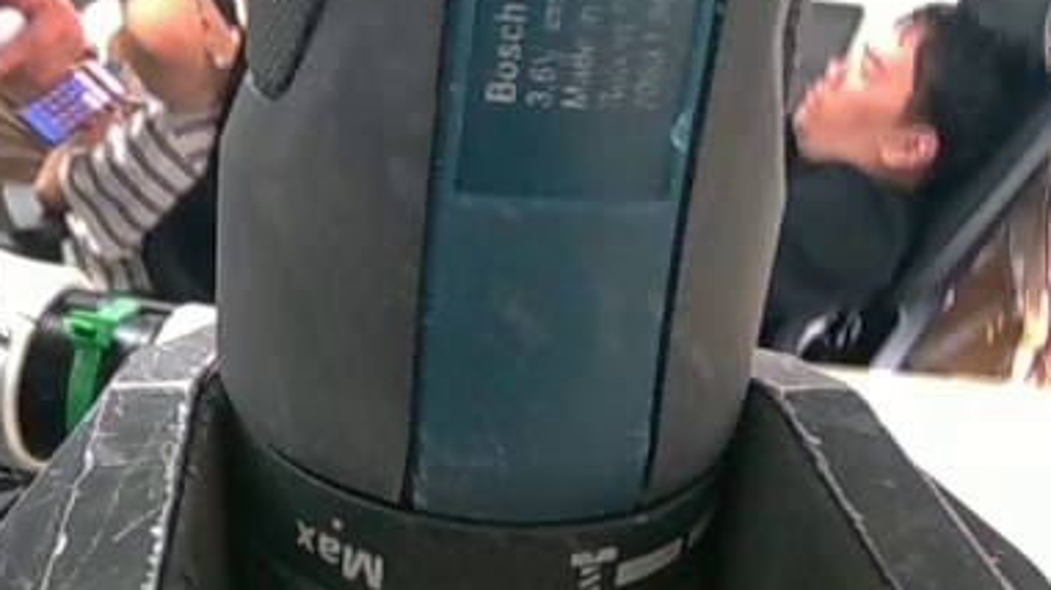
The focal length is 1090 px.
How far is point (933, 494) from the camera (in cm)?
6.7
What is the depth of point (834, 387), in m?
0.076
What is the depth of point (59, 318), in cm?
33.9
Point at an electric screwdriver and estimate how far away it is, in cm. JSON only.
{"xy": [497, 230], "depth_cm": 6.2}
